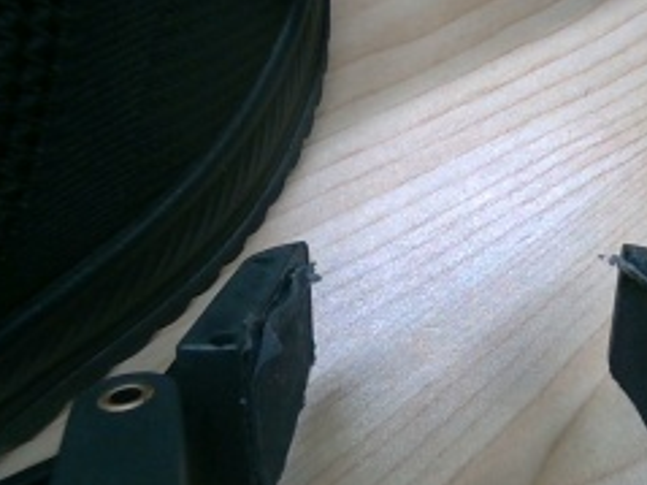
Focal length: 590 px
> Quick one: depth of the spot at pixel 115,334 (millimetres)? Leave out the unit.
146
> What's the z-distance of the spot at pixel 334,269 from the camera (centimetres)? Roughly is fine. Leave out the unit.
18
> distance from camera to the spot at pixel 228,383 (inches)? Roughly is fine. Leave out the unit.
3
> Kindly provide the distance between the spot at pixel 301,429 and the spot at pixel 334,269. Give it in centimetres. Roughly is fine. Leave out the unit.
5
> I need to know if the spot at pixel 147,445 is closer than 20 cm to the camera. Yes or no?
Yes
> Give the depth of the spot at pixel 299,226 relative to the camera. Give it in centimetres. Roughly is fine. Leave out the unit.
19
